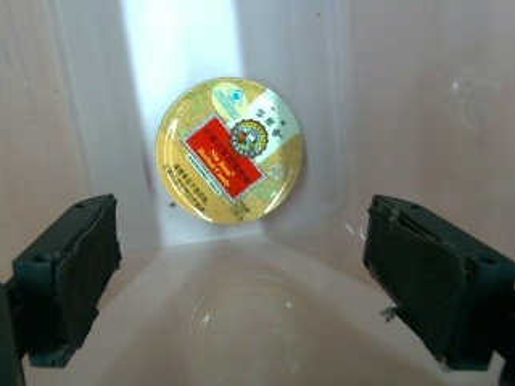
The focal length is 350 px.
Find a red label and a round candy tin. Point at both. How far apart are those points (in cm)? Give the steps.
Red label: pixel (235, 172), depth ~ 16.6 cm
Round candy tin: pixel (229, 139), depth ~ 16.2 cm
Offset in the image plane ~ 1.6 cm
Depth offset = 16.6 - 16.2 = 0.4 cm
Total distance = sqrt(offset in the image plane**2 + depth offset**2) = sqrt(1.6**2 + 0.4**2) = 1.6 cm
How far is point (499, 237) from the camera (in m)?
0.202
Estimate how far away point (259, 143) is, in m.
0.163
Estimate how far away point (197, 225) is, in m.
0.194
